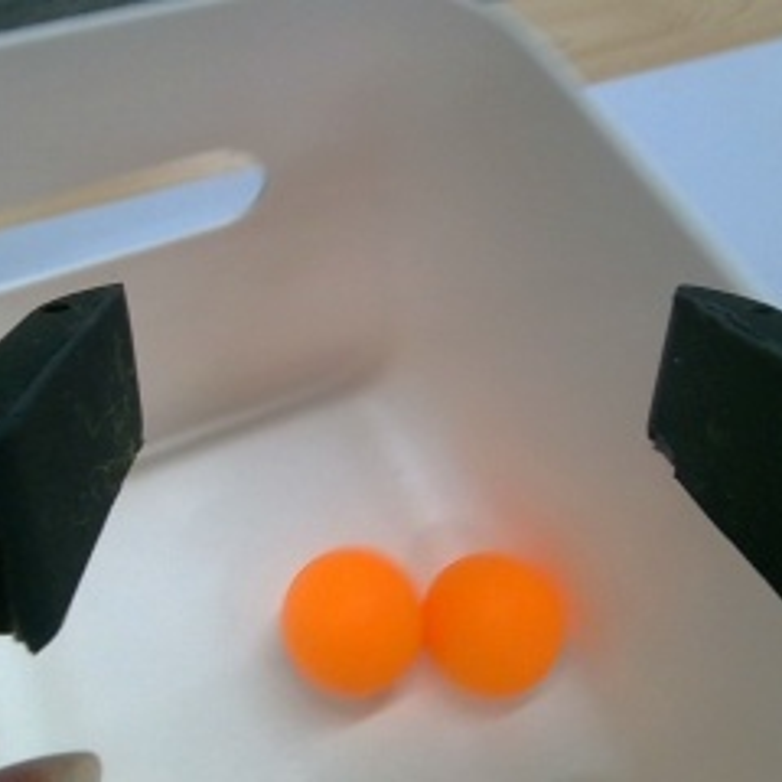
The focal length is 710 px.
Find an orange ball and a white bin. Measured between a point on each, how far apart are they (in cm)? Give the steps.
Orange ball: pixel (350, 617), depth ≈ 19.8 cm
White bin: pixel (402, 333), depth ≈ 23.6 cm
Offset in the image plane ≈ 8.4 cm
Depth offset = 23.6 − 19.8 = 3.8 cm
Total distance = √(offset in the image plane² + depth offset²) = √(8.4² + 3.8²) = 9.2 cm
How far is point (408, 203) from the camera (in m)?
0.190
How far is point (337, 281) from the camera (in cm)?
21.5
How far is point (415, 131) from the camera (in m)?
0.168
